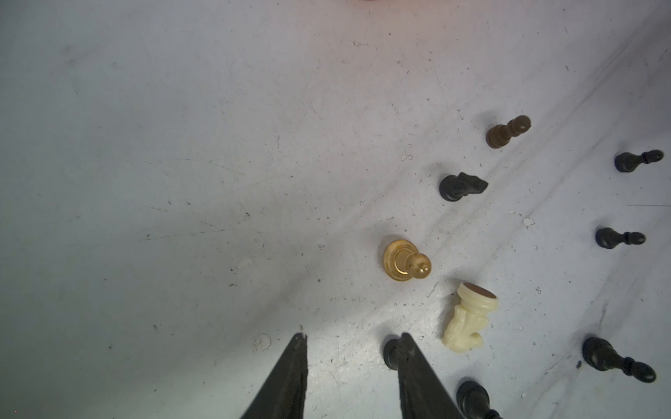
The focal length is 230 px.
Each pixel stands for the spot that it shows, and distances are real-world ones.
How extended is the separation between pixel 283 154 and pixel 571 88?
23.3 centimetres

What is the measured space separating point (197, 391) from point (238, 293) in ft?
0.182

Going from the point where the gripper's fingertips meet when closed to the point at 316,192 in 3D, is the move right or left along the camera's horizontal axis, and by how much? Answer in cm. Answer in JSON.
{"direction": "left", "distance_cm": 2.0}

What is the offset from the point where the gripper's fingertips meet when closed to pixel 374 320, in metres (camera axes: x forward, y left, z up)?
(0.059, -0.018, -0.017)

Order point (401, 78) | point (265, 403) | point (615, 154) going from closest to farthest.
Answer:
point (265, 403) < point (401, 78) < point (615, 154)

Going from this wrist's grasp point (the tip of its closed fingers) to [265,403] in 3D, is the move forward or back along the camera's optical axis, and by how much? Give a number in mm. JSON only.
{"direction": "back", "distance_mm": 33}

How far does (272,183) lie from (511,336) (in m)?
0.193

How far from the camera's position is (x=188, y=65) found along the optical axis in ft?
0.485

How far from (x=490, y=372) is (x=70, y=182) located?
0.284m

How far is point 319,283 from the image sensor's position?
150mm

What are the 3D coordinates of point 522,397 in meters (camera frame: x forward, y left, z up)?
(0.166, -0.123, -0.123)

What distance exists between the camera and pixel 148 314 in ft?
0.443

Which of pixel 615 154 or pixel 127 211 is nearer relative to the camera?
pixel 127 211

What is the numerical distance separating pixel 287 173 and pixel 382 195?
2.55 inches

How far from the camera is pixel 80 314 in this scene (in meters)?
0.130

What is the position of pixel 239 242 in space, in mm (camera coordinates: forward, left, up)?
(145, 66, -19)

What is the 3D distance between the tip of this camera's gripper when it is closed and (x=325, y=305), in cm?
5.7

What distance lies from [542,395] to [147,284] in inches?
10.63

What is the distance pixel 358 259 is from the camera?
0.509 feet

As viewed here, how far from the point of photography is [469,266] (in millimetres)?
167

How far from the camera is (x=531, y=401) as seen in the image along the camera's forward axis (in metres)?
0.166

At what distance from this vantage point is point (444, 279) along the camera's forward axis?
163 millimetres

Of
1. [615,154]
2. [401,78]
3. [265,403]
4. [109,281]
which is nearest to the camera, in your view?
[265,403]

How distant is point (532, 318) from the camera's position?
0.561 ft

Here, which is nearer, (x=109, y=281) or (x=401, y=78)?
(x=109, y=281)

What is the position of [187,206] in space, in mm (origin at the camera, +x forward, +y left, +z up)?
(142, 96, 2)
